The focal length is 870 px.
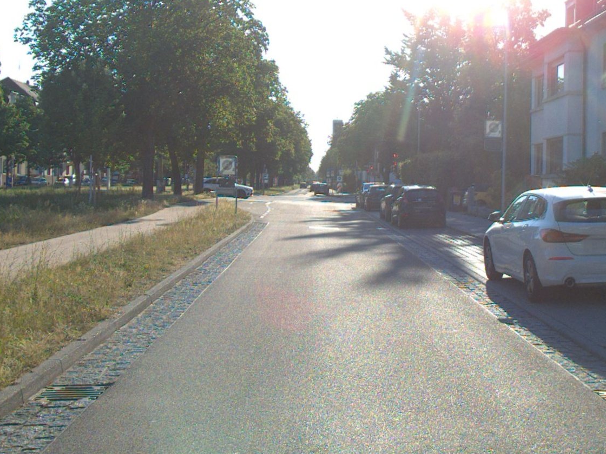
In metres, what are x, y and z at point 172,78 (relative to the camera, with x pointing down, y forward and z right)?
(-6.31, 38.96, -5.80)

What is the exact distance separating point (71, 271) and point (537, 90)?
3275cm

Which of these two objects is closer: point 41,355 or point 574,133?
point 41,355

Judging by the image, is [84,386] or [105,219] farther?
[105,219]

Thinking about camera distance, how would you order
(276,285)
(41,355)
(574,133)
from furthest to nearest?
1. (574,133)
2. (276,285)
3. (41,355)

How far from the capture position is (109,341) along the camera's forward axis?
844 cm

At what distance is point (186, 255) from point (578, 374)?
10218 millimetres

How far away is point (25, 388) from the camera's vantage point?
644 cm

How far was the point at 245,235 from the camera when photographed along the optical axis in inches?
925

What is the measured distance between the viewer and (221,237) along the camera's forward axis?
836 inches

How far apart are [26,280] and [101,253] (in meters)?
4.74

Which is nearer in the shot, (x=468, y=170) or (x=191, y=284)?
(x=191, y=284)

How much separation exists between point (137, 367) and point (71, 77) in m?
32.6

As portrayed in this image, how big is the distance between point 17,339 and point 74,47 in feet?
111

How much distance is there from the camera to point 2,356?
6943mm

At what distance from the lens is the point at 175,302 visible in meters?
11.0

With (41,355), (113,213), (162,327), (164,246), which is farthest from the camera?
(113,213)

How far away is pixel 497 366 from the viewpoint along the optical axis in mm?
7458

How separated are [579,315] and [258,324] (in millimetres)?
3845

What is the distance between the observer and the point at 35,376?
6.66 m

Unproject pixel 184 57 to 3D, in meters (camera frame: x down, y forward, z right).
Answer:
(-7.11, 38.34, -5.21)

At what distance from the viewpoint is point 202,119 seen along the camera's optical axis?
149 ft

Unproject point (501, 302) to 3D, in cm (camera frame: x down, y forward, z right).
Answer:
(95, 1148, 262)
